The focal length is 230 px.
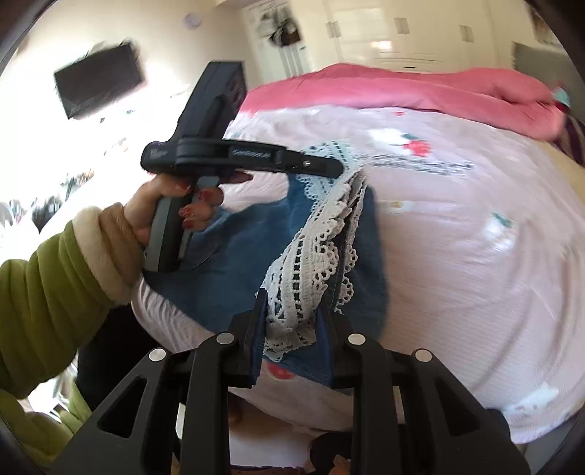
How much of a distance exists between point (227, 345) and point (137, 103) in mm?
1916

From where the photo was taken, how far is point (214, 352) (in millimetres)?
68

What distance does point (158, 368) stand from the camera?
5.7 cm

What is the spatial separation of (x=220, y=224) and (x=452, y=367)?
316mm

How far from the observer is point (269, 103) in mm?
834

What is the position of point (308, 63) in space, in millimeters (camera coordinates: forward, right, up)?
(2520, 262, 2609)

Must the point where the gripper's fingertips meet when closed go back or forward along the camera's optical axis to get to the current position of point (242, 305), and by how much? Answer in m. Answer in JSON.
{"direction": "forward", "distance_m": 0.082}

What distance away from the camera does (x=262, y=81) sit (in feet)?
9.52

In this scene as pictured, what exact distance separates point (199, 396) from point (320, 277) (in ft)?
0.25

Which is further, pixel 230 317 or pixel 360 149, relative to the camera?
pixel 360 149

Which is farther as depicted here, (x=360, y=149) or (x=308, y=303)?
(x=360, y=149)

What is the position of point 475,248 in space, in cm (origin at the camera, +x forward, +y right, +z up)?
(18.8, 20.7, -0.8)

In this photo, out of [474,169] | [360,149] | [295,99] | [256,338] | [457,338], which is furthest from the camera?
[295,99]

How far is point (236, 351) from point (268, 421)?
59.8 centimetres

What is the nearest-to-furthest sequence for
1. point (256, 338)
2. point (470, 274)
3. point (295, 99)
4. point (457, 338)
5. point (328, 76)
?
1. point (256, 338)
2. point (457, 338)
3. point (470, 274)
4. point (295, 99)
5. point (328, 76)

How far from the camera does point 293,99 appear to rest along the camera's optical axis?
0.77m

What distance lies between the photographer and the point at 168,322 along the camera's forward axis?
0.27 meters

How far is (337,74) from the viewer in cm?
113.9

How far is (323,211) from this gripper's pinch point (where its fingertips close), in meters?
0.06

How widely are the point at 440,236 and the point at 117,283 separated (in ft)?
1.18

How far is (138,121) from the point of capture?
1199 millimetres

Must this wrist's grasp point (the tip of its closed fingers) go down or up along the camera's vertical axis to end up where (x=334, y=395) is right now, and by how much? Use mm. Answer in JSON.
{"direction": "down", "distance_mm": 100}

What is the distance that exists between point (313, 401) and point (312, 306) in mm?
131

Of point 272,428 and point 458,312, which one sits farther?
point 272,428

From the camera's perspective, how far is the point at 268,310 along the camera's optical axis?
0.11 meters

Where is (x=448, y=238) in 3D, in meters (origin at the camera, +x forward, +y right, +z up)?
(0.211, 0.181, 0.003)

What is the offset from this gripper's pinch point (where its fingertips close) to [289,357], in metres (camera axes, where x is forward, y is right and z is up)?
(0.024, -0.002, -0.051)
